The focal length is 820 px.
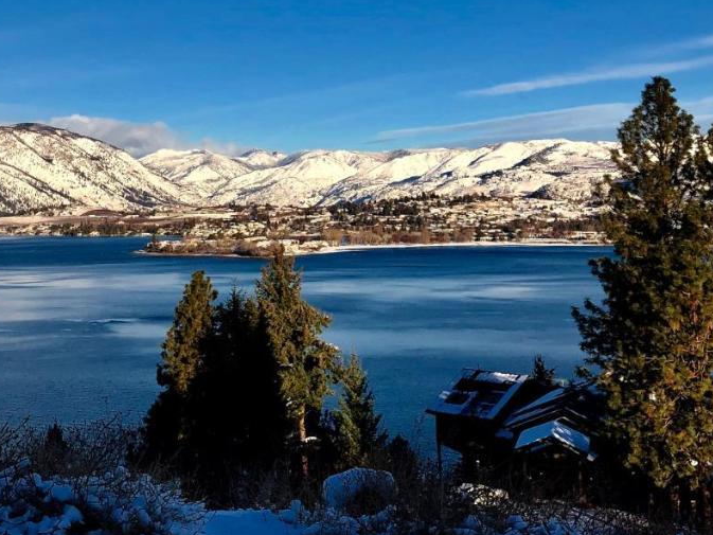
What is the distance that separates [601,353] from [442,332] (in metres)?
41.5

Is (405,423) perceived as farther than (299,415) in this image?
Yes

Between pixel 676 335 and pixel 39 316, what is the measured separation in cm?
5991

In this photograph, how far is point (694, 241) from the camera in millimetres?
16976

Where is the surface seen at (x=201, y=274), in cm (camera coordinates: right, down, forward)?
(-538, 27, 2825)

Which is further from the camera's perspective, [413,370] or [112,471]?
[413,370]

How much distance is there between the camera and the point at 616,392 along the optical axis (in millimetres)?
16693

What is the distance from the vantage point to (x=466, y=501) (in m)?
8.40

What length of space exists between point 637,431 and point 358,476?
8.34 m

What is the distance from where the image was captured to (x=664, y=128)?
18.4 m

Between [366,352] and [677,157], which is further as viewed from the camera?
[366,352]

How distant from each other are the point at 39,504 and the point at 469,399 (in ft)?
69.2

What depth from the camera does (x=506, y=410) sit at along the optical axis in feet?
84.3

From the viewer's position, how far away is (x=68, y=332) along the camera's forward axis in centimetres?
5710

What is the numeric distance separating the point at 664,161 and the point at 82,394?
27.4 meters

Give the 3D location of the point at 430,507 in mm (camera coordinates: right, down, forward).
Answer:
(676, 2277, 8102)

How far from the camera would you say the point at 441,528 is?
7723 millimetres

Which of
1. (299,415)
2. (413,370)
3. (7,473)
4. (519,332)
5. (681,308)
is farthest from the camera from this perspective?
(519,332)

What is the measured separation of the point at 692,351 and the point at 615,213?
11.6ft

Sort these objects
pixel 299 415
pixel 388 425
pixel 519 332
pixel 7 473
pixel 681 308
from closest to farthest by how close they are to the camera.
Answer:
pixel 7 473 < pixel 681 308 < pixel 299 415 < pixel 388 425 < pixel 519 332

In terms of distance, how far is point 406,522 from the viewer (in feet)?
26.0

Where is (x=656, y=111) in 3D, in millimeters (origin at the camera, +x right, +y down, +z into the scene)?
(6330, -3353, 18596)

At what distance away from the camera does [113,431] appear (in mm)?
11867
